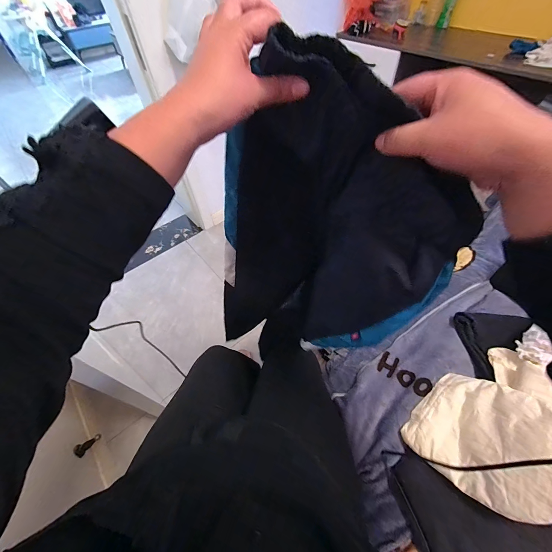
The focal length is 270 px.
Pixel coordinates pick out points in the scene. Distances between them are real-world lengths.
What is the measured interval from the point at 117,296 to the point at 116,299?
0.025 meters

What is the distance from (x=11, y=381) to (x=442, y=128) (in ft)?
1.158

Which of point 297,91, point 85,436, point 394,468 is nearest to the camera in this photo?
point 297,91

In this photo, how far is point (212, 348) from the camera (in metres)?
0.735

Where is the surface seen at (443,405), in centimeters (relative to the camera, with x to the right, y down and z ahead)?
(33.5, 25.9, 53.3)

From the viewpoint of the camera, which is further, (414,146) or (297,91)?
(297,91)

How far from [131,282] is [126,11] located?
114.7 centimetres

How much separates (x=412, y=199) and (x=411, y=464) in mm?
516

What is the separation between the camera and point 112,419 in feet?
3.467

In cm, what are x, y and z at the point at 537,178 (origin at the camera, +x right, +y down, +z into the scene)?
(17.2, -6.4, 17.6)

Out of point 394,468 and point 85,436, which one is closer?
point 394,468

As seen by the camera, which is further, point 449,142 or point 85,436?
point 85,436

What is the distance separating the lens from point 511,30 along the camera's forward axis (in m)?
1.279

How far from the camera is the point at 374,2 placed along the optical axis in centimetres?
144.4

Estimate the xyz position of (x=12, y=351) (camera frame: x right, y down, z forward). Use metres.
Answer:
(-0.183, 0.052, 0.185)

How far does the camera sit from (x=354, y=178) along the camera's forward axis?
0.290 m

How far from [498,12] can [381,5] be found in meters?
0.557

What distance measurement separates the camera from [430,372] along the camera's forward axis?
23.62 inches

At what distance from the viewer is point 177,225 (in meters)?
1.754

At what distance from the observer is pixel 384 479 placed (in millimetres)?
514

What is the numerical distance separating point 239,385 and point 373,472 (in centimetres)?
32.9

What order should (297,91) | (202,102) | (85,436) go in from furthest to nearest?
(85,436) > (297,91) > (202,102)

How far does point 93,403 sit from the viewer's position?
1.035 meters
